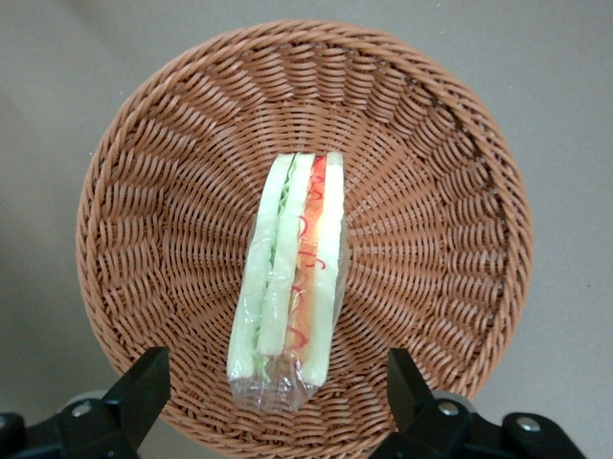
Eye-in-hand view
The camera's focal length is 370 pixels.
Operator: Do I correct left or right to get aligned with the basket located at [439, 224]?
Robot: Right.
Operator: I want to know how far the basket located at [439, 224] is from the camera. Use cm. Roughly is fine. Say it as you would aloud.
Robot: Twenty-seven centimetres.
